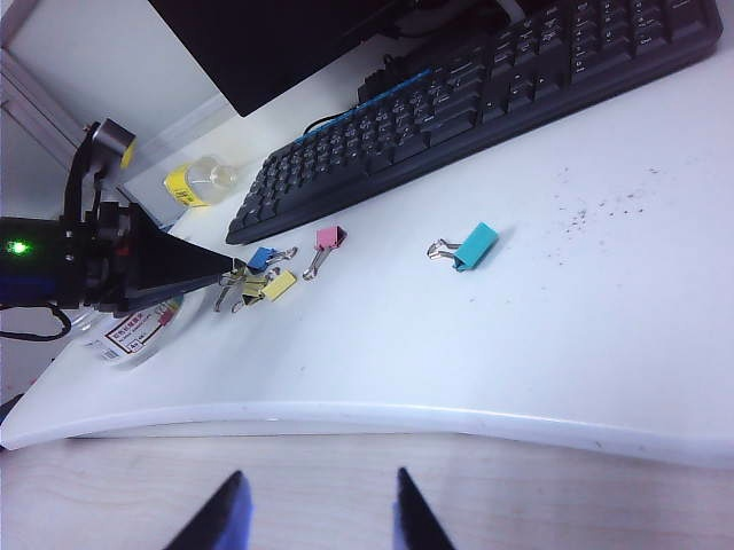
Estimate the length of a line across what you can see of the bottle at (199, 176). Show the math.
Physical span ≈ 6.2 cm
Edge pixels: (194, 161), (210, 204)
Span in pixels = sqrt((210 - 194)^2 + (204 - 161)^2) = 46 px
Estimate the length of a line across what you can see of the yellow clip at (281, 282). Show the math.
Physical span ≈ 2.7 cm
Edge pixels: (268, 297), (292, 272)
Span in pixels = sqrt((292 - 268)^2 + (297 - 272)^2) = 35 px
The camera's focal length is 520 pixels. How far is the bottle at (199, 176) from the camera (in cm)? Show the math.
Depth = focal length * physical span / span in pixels = 520 * 6.2 / 46 = 70.1 cm
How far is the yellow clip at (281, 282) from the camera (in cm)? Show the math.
Depth = focal length * physical span / span in pixels = 520 * 2.7 / 35 = 40.1 cm
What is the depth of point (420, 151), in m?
0.40
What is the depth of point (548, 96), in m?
0.34
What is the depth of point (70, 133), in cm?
89.3
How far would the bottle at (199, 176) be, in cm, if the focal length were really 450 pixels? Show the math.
Depth = focal length * physical span / span in pixels = 450 * 6.2 / 46 = 60.7 cm
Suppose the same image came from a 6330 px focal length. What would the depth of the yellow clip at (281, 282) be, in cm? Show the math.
Depth = focal length * physical span / span in pixels = 6330 * 2.7 / 35 = 488.3 cm
